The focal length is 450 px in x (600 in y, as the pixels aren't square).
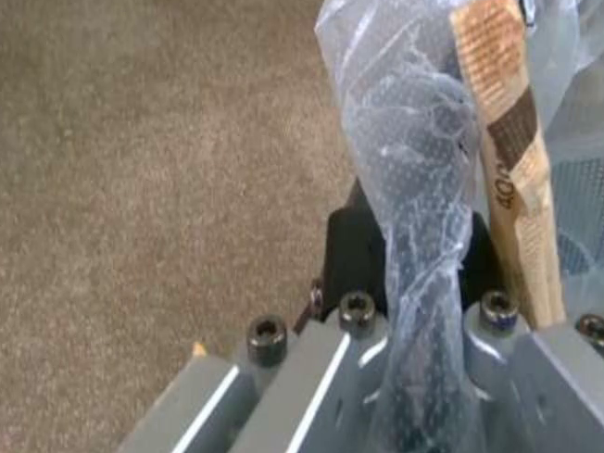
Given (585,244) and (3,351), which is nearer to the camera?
(585,244)

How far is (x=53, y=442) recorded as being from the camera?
32.6 centimetres

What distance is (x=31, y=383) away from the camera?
34.1 centimetres

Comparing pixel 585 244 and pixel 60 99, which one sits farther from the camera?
pixel 60 99

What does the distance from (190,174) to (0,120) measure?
168 mm

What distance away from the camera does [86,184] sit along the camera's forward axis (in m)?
0.416

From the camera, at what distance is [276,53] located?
53.2 centimetres

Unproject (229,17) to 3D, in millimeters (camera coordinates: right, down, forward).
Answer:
(-85, -188, 547)

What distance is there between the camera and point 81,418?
1.098ft

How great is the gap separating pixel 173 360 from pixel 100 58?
0.264 m

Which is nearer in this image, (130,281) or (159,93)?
(130,281)

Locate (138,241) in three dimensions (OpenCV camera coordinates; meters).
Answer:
(-0.136, 0.009, 0.400)

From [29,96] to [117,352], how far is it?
0.219m

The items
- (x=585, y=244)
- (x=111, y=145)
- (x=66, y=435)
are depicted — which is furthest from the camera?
(x=111, y=145)

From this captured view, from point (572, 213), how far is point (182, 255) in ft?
1.005

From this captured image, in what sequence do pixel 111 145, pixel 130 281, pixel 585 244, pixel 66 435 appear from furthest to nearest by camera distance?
1. pixel 111 145
2. pixel 130 281
3. pixel 66 435
4. pixel 585 244

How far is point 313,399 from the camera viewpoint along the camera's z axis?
3.00 inches

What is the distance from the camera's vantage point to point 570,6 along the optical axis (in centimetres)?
11.6

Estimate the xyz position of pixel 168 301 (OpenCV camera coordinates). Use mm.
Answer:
(-106, 45, 380)

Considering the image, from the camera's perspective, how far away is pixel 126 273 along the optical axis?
38.6 cm

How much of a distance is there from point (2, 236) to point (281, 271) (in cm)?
22.0

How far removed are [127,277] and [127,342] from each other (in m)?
0.043

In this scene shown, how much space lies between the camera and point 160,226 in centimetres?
40.9
